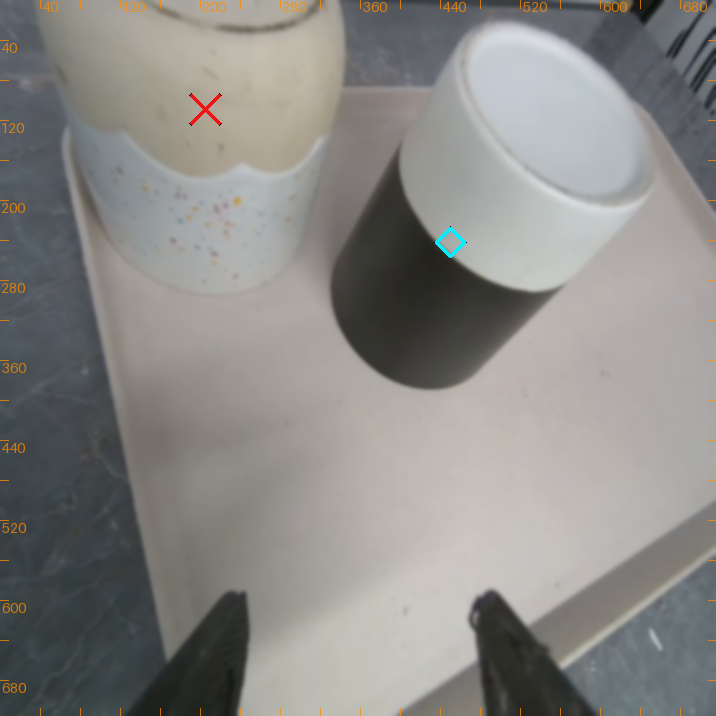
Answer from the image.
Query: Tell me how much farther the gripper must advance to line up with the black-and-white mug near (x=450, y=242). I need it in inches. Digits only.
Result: 2.9
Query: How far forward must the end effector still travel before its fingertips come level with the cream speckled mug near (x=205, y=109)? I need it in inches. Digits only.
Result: 2.6
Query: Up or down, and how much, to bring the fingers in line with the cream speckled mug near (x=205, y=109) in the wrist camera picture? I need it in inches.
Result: up: 3.7
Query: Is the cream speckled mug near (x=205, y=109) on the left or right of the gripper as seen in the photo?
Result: left
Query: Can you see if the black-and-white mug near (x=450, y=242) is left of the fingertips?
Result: no
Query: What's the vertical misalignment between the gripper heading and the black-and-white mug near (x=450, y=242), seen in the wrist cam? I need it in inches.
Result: up: 2.4
